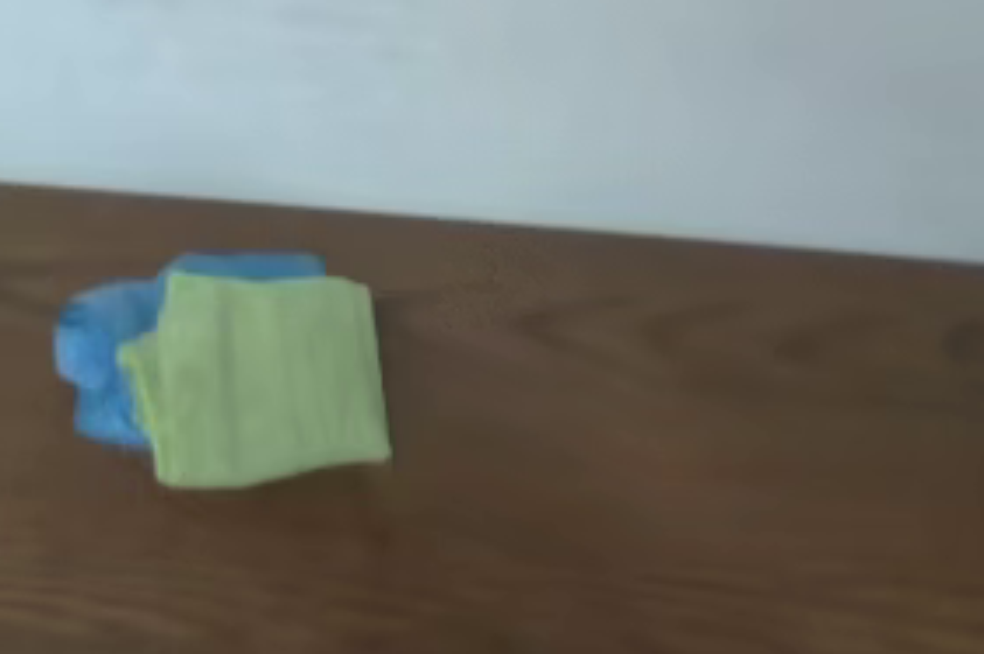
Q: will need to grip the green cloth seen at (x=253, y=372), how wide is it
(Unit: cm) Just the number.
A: 14.9
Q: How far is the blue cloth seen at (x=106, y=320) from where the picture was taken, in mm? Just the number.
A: 741
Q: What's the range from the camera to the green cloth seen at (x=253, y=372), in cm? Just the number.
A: 70.5
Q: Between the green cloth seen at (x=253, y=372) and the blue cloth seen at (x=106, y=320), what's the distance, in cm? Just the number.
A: 11.2
